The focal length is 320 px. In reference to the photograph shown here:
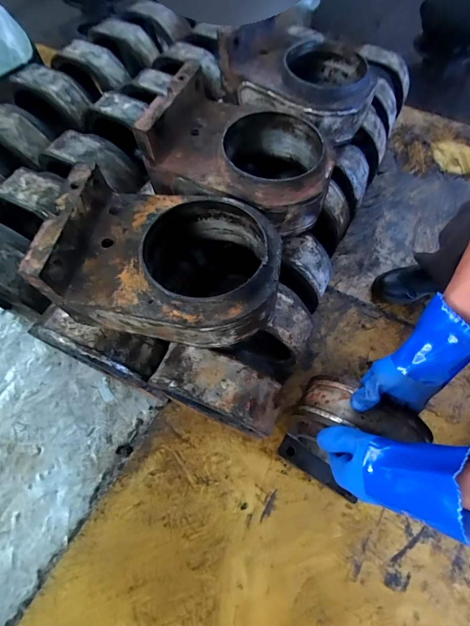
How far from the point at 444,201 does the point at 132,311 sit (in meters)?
1.182

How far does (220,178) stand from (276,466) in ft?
2.019

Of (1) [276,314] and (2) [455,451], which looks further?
(1) [276,314]

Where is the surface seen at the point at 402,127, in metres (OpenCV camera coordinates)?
(0.733, -0.797, 1.310)

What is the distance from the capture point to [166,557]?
0.659 metres

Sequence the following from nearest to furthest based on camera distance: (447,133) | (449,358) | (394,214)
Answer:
(449,358)
(394,214)
(447,133)

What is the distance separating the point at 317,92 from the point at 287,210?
0.321m

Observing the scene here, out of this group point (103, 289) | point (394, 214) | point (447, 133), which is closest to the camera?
point (103, 289)

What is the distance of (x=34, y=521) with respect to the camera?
71.5 cm

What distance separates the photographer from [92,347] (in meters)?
0.532

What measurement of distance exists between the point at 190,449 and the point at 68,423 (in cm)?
29.6

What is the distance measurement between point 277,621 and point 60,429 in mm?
615

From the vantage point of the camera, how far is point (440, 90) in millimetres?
1470

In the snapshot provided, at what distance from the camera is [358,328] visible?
0.858 m

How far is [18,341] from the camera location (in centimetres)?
92.0

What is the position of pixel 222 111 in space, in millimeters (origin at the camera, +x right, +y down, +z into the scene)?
(-16, -392, 644)

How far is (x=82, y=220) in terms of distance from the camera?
490 millimetres

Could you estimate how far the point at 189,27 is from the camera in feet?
3.689

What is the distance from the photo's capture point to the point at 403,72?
930mm

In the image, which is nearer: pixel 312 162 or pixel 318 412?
pixel 318 412

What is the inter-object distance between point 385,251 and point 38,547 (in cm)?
115.1

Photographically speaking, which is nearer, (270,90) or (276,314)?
(276,314)

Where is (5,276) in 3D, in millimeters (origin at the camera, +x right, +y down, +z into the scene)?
(-407, -65, 645)
